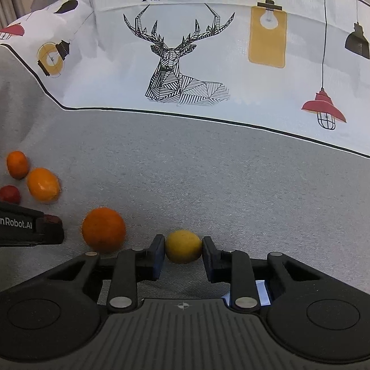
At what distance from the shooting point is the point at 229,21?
27.0 cm

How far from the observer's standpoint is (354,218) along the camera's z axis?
182 millimetres

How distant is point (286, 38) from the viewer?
0.843 feet

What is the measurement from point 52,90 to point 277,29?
381 millimetres

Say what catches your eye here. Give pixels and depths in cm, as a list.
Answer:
- small yellow round fruit (183, 246): 13.4 cm
- white cloth (242, 94): 28.9 cm
- rough orange (103, 229): 16.0 cm

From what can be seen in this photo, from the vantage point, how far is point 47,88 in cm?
26.6

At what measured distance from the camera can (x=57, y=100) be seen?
0.288 m

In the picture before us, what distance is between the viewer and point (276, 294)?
0.067 m

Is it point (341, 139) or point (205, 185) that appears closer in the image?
point (205, 185)

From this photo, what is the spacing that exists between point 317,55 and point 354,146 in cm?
15.9

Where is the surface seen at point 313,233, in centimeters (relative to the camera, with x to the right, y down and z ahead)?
(12.6, 4.7, 17.8)

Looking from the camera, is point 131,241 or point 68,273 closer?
point 68,273

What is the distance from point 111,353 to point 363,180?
308 mm

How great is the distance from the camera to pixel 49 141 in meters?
0.260

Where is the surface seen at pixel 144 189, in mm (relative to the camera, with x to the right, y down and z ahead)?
(-41, 4, 212)

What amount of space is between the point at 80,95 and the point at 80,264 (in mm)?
324

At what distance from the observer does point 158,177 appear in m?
0.220
